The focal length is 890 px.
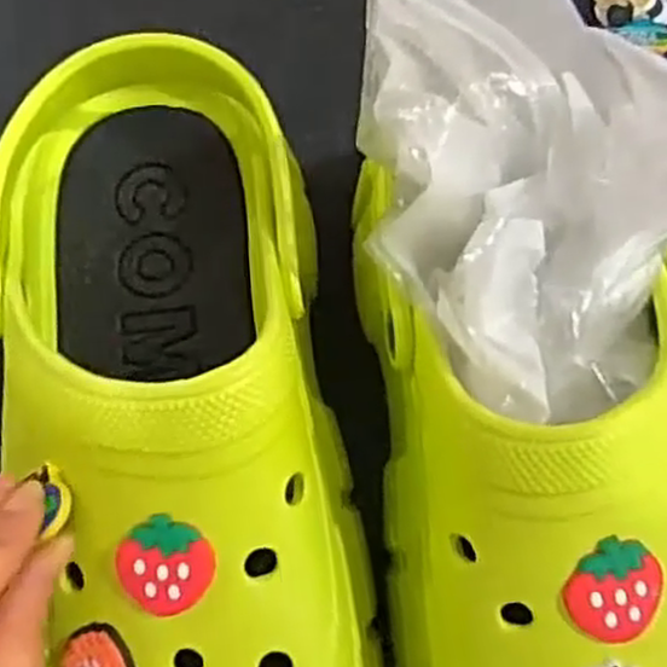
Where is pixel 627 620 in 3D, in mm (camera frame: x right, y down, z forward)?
(73, 71, 224)

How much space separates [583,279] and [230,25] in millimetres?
235

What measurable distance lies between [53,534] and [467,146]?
15.0 centimetres

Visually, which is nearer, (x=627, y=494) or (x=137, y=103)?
(x=627, y=494)

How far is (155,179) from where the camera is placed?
300 millimetres

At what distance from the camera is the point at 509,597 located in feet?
0.750

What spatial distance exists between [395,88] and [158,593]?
14.9 centimetres

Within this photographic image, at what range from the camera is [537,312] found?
0.236m

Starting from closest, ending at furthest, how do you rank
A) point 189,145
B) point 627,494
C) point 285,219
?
point 627,494 → point 285,219 → point 189,145

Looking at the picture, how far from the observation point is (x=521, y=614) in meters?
0.228

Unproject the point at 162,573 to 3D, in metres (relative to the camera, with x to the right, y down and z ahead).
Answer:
(-0.044, 0.061, 0.232)

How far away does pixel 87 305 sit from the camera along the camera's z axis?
29.4 cm

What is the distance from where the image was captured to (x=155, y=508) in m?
0.231

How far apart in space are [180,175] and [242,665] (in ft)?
0.513

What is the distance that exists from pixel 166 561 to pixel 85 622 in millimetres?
33

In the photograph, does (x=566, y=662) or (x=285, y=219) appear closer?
(x=566, y=662)

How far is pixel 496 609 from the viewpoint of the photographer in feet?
0.756

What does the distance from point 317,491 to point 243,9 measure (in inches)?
9.58

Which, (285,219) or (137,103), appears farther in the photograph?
(137,103)

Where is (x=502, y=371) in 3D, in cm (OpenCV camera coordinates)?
(4.2, 0.9, 22.2)

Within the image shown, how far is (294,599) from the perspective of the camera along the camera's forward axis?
0.239m

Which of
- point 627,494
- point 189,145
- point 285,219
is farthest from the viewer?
point 189,145

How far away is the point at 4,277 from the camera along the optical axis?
0.878ft
